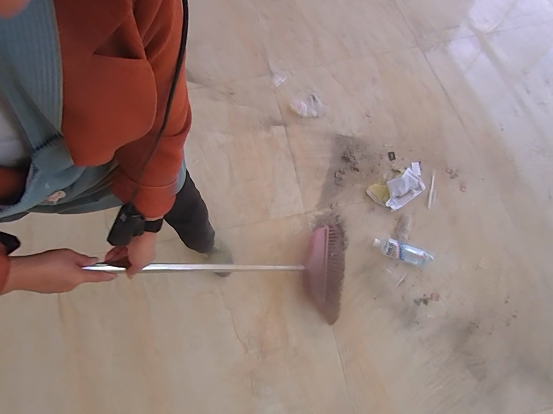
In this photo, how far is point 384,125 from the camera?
1.250 metres

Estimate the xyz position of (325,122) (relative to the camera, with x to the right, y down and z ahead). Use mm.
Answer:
(227, -394, 1273)

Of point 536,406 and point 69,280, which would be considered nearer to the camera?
point 69,280

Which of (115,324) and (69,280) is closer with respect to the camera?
(69,280)

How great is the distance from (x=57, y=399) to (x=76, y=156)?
1169 millimetres

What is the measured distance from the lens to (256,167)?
1225 mm

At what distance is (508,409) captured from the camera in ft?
2.825

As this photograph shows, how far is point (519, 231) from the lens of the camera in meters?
1.035

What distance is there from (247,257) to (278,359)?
14.94 inches

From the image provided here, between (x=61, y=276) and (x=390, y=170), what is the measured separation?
1.135 m

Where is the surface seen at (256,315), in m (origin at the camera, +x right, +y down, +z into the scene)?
(-0.074, 0.397, 1.003)

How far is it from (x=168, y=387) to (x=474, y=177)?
1.402 m

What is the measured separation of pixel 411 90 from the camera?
52.36 inches

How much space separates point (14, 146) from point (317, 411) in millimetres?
1032

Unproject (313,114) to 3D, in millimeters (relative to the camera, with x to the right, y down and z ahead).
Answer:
(175, -432, 1288)

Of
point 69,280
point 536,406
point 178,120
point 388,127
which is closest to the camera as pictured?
point 178,120

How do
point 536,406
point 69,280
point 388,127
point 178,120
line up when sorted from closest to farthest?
point 178,120
point 69,280
point 536,406
point 388,127

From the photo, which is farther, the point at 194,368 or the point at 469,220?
the point at 469,220

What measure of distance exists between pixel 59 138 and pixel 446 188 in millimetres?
1254

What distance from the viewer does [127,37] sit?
20.5 cm

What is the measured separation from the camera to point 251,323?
99.4cm

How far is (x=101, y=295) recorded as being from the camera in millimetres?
1037

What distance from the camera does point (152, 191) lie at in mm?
455
